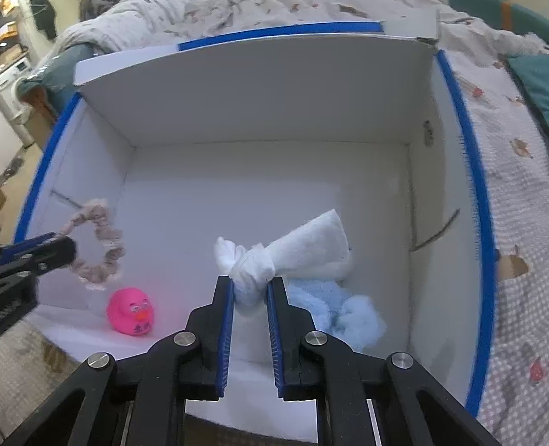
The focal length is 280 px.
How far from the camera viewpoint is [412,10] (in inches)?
28.62

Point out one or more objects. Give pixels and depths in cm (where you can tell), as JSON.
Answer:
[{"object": "knotted white towel", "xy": [299, 250], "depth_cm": 12.9}, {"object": "checked bedspread", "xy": [544, 309]}, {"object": "light blue cloth", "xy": [349, 309], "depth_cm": 17.1}, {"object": "pink rubber duck", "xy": [131, 311], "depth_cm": 20.3}]

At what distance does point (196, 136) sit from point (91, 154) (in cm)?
12.1

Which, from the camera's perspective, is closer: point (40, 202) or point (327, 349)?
point (327, 349)

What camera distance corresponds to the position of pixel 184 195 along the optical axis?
28.0cm

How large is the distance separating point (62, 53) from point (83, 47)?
57 millimetres

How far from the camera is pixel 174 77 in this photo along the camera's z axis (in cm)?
20.8

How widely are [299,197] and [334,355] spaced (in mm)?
194

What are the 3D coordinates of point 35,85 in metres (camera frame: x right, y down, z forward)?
(-0.456, -0.265, 0.340)

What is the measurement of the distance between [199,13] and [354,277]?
117.8 centimetres

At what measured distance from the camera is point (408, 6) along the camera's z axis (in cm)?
73.8

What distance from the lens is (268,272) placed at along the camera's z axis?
123 mm

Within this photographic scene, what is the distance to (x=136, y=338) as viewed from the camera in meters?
0.207

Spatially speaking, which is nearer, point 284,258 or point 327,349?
point 327,349

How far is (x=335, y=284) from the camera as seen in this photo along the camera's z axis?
19.5cm

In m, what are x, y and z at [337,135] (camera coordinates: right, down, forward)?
(0.062, -0.084, 0.257)

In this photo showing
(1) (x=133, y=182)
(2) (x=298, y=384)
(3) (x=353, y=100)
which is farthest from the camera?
(1) (x=133, y=182)

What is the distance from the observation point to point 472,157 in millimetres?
116
